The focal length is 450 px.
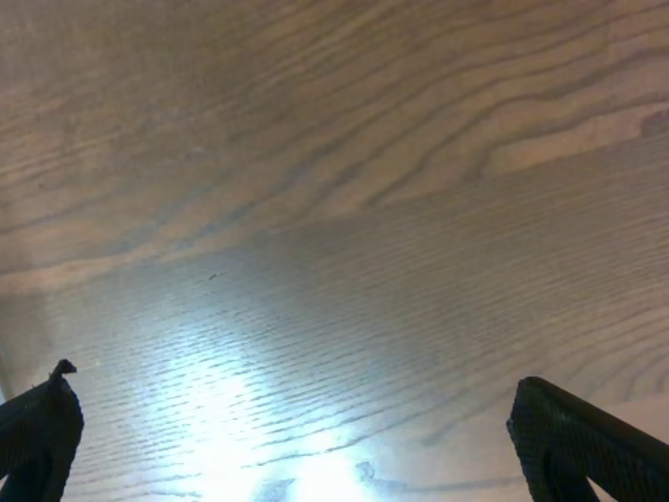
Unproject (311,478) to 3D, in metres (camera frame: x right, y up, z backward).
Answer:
(-0.018, -0.168, -0.334)

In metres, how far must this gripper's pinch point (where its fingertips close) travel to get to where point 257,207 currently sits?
0.21

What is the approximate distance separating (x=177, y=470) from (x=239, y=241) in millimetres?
180

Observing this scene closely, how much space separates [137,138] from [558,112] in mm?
266

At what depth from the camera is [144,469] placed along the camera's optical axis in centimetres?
32.4

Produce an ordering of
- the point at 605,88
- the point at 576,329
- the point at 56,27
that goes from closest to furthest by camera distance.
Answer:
the point at 56,27 → the point at 605,88 → the point at 576,329

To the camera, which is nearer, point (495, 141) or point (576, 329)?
point (495, 141)

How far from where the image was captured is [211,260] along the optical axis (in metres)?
0.30

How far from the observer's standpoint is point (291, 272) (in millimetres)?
302

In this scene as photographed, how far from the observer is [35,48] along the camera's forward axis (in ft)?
0.86

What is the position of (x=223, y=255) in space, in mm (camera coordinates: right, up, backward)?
(-75, -3, -297)

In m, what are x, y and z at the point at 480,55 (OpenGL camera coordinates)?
(0.088, 0.120, -0.284)

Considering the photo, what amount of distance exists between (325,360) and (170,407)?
0.12m

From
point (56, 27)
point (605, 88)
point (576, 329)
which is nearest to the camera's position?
point (56, 27)

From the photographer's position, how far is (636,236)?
1.029 feet

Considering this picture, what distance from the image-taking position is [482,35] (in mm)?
282

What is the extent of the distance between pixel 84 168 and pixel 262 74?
0.13 metres

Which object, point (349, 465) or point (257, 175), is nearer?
point (257, 175)

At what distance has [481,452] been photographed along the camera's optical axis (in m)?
0.34

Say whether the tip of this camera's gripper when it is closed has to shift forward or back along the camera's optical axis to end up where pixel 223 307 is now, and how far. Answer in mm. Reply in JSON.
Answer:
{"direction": "forward", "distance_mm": 209}

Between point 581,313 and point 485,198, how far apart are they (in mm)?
105

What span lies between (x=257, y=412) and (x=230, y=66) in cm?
23.5

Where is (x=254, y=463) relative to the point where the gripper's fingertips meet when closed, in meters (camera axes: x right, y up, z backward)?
(-0.050, -0.122, -0.234)

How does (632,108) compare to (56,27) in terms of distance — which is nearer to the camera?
(56,27)

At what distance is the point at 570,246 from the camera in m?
0.31

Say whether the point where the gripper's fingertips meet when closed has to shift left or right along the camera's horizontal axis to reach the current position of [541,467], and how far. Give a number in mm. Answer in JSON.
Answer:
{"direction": "right", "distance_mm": 47}

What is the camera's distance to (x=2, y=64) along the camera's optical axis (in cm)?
26.4
